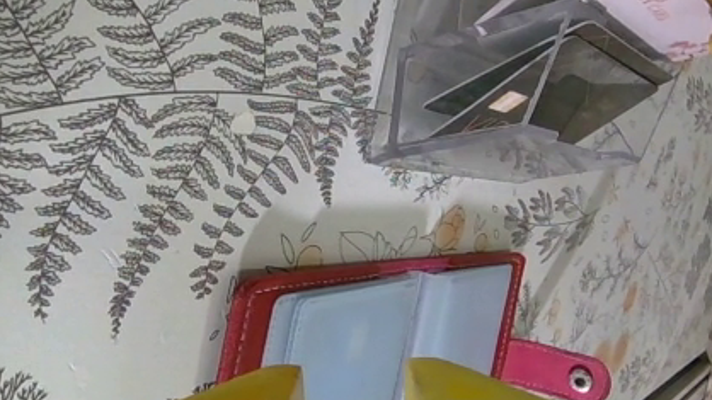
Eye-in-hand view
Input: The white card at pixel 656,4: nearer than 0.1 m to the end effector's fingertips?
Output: nope
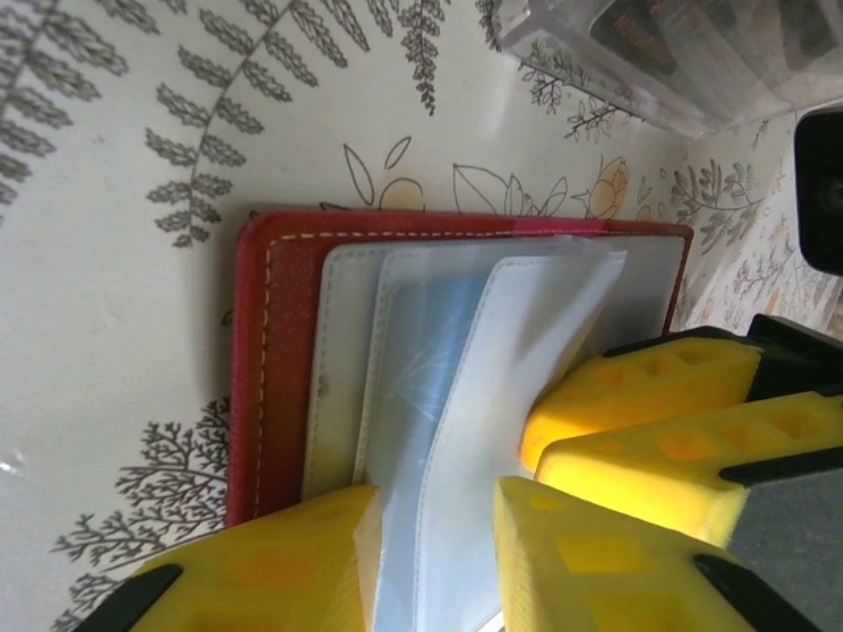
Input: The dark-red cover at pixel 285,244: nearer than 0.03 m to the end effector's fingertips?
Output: nope
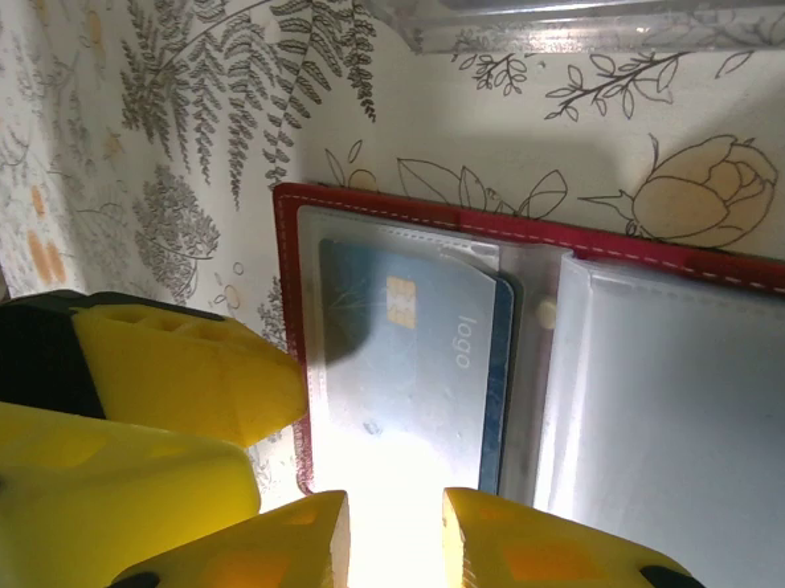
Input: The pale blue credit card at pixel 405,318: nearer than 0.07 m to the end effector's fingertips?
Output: yep
